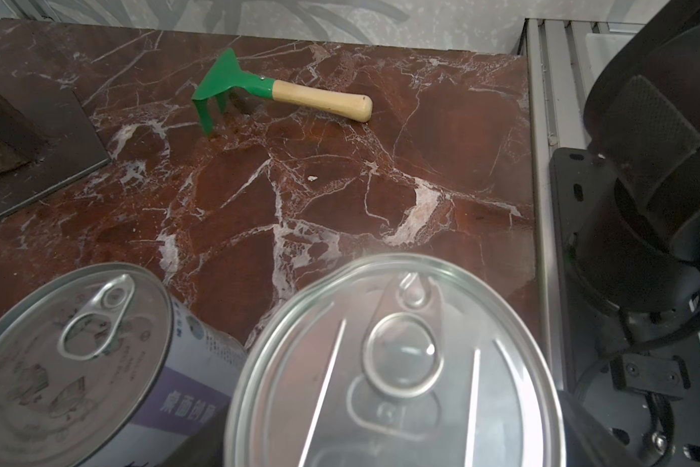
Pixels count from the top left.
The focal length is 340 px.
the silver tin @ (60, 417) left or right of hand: left
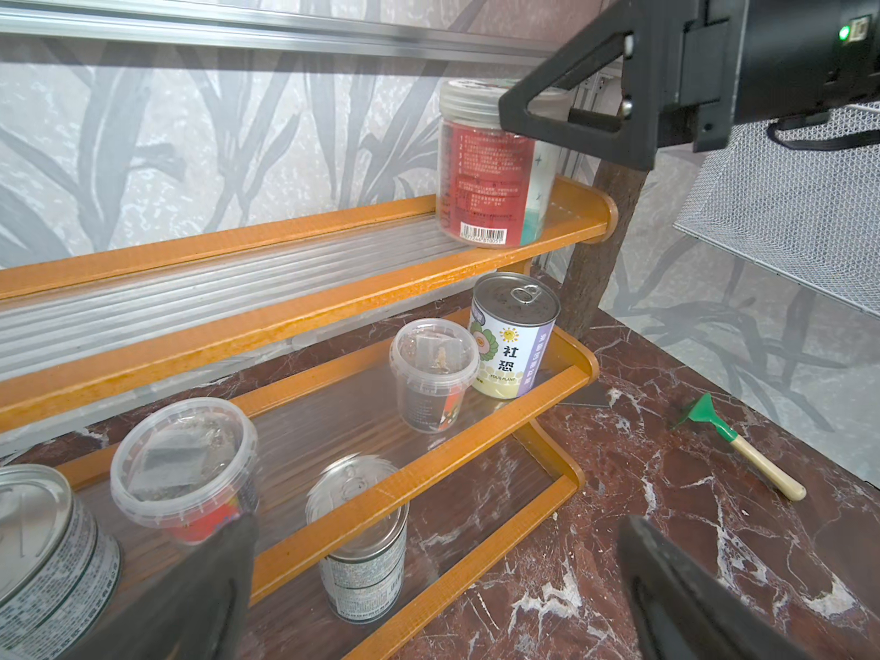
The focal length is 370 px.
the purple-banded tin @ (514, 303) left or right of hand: right
